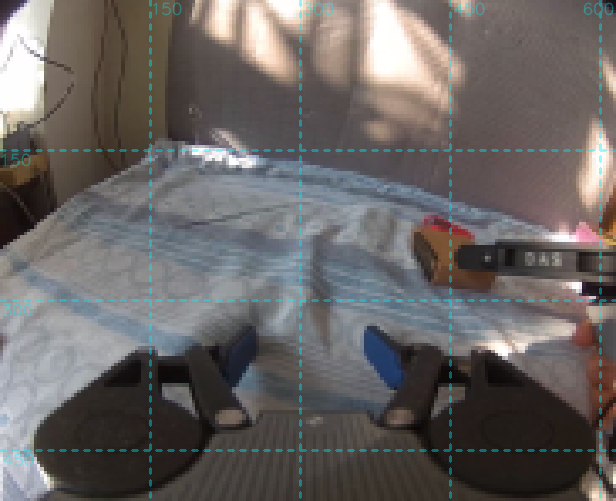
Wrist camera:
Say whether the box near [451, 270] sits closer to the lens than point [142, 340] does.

No

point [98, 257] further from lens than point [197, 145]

No

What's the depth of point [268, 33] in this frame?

The depth is 29.7 cm.

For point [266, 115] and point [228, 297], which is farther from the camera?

Point [266, 115] is deeper.

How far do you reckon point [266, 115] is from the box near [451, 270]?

32.4 cm or so.

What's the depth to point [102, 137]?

Estimated at 39.1 cm.

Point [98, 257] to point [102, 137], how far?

Close to 37.7 cm.

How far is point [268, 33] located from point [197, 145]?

Looks like 20.7 cm.

